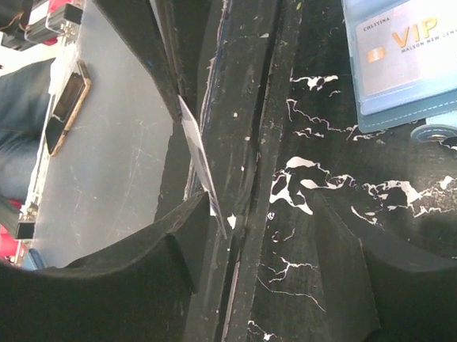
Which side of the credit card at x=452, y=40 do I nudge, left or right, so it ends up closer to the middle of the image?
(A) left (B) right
(B) right

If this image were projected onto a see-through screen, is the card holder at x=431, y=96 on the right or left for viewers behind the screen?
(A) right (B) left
(B) left

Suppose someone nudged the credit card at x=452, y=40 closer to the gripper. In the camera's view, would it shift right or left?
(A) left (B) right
(A) left

